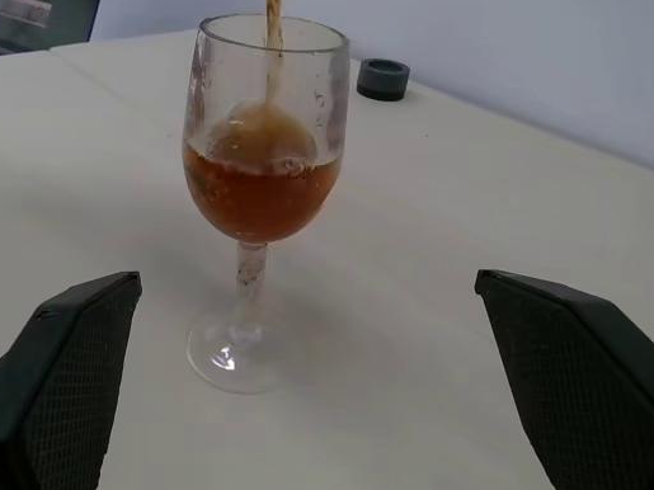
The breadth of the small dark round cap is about 5.8 cm.
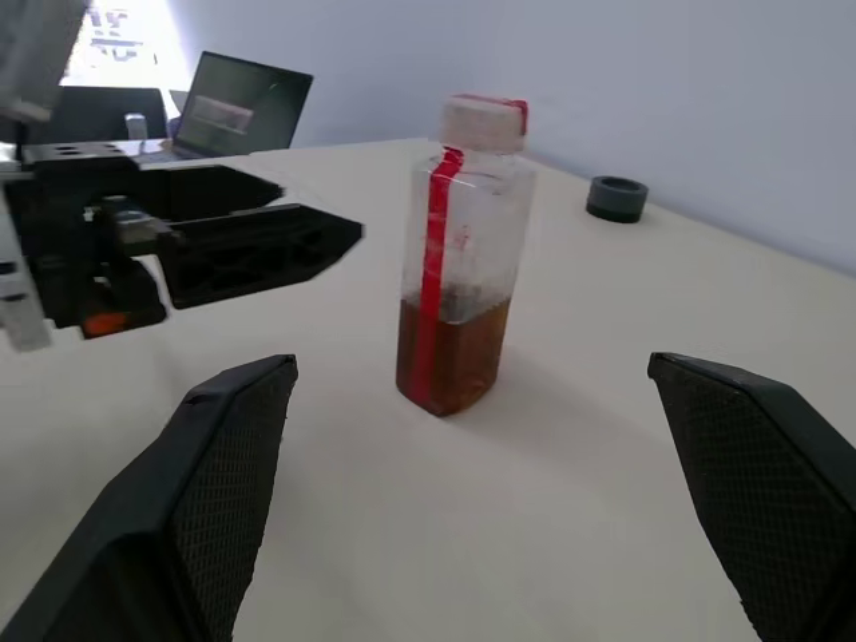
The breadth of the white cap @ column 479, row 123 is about 2.1 cm.
